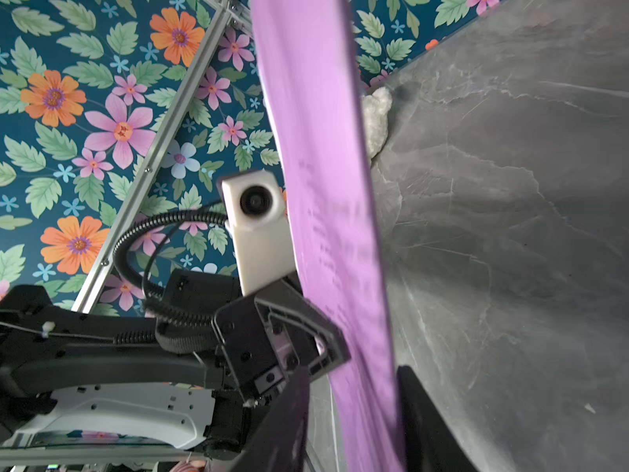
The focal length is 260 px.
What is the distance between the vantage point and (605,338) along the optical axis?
0.566ft

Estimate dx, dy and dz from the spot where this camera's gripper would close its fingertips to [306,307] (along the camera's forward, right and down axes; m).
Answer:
(0.054, -0.015, -0.011)

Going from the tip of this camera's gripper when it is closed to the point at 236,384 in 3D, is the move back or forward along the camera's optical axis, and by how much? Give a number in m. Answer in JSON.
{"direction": "forward", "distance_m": 0.084}

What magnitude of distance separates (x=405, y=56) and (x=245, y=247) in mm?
615

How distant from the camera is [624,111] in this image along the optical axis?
0.201 m

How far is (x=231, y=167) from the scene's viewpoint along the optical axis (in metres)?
0.748

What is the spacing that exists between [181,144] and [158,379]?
1.844ft

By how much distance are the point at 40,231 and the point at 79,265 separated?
89 mm

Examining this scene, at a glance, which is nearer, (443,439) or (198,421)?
(443,439)

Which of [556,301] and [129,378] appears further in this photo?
[129,378]

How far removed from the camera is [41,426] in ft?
1.006

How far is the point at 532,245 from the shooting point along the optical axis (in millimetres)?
233

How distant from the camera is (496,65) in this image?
0.345m

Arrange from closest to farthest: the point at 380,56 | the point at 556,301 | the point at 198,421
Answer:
the point at 556,301, the point at 198,421, the point at 380,56

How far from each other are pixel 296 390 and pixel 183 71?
2.564 ft

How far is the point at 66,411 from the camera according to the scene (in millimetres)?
324

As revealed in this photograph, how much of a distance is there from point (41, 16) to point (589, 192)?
0.913 meters

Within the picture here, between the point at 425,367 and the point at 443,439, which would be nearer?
the point at 443,439

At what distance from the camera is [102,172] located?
0.633 metres

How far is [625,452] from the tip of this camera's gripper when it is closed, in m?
0.213

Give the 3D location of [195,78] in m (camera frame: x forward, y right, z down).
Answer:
(0.655, -0.280, -0.351)

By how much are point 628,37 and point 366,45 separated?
0.494 metres

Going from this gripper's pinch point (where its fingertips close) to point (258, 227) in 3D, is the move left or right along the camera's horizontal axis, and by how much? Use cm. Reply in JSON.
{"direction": "left", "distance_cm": 4.8}

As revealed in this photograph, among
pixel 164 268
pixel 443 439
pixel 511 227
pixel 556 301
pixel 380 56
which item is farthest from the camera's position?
pixel 164 268

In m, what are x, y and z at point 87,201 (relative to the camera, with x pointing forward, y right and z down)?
(0.630, -0.487, -0.071)

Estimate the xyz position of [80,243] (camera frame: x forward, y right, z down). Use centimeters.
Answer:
(63.4, -50.3, 1.4)

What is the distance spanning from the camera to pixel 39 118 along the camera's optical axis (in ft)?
1.906
